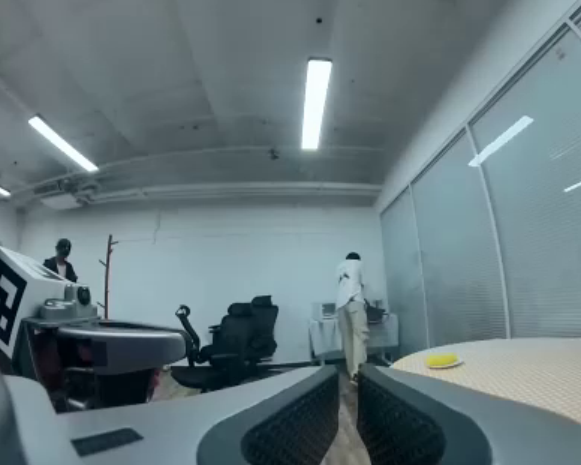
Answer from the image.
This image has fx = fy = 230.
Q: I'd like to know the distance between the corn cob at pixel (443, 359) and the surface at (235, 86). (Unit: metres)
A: 3.58m
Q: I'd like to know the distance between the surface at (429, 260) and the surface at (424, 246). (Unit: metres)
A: 0.17m
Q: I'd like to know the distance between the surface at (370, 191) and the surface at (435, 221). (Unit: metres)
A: 1.60m
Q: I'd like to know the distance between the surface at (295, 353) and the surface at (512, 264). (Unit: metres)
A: 3.05m
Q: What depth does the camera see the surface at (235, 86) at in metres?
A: 2.88m
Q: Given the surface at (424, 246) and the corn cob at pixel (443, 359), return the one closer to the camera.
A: the corn cob at pixel (443, 359)
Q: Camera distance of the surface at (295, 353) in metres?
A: 3.18m
